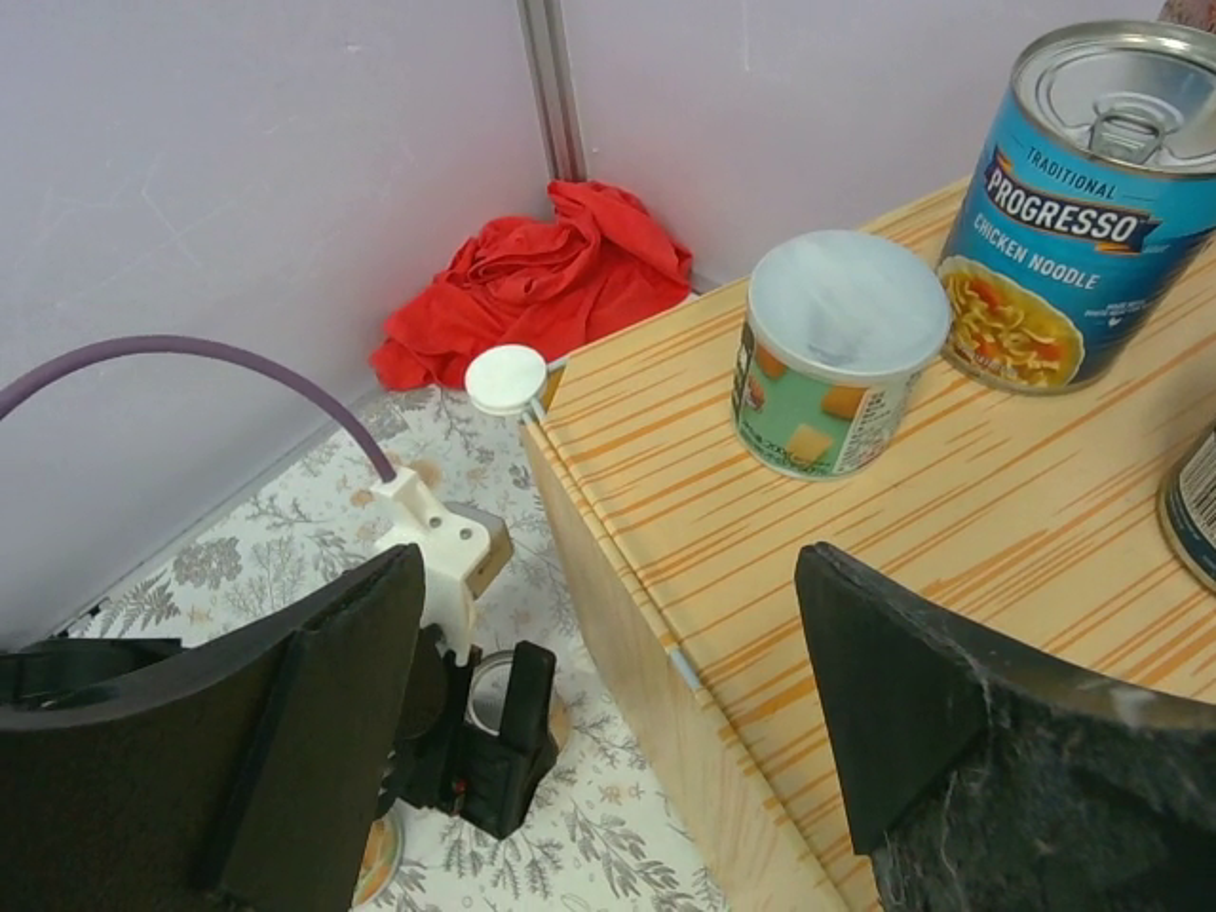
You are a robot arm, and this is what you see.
How long would the can near (846, 323) be if I held it up to a ruler? About 0.090 m.
Quick check: width of the can near (846, 323)? About 0.060 m.
Estimate the real-world distance between the white cap near (504, 379) and the pull-tab lid near (1125, 90). About 0.249 m.
Out of the can near (846, 323) and the white cap near (504, 379), which is closer in? The can.
